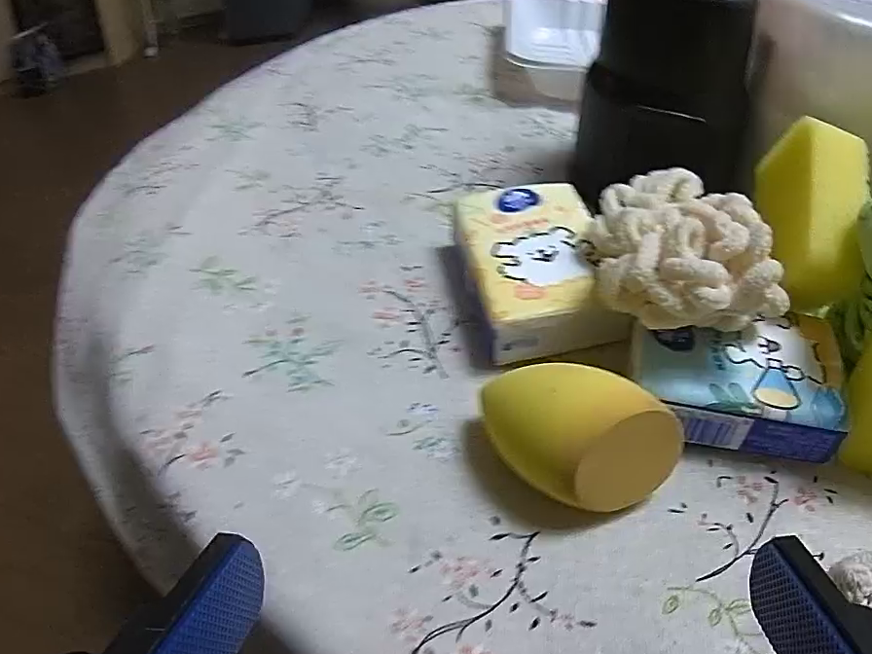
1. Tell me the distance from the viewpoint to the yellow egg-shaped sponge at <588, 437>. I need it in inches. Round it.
6 inches
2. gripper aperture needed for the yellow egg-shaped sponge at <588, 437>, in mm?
37 millimeters
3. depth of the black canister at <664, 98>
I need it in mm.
230 millimeters
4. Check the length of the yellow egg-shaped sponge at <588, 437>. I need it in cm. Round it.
6 centimeters
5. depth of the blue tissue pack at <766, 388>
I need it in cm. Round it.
17 centimeters
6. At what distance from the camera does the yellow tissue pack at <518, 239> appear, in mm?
219 millimeters
